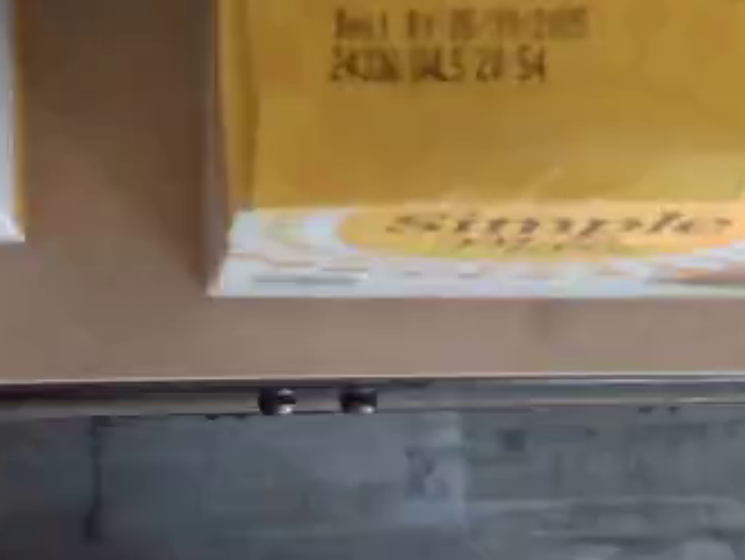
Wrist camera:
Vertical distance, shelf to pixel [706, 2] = 13.5 cm
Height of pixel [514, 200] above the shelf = 13.5 cm
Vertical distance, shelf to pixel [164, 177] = 0.0 cm
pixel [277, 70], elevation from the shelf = 13.7 cm
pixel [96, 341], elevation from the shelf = 0.0 cm
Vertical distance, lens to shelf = 29.4 cm
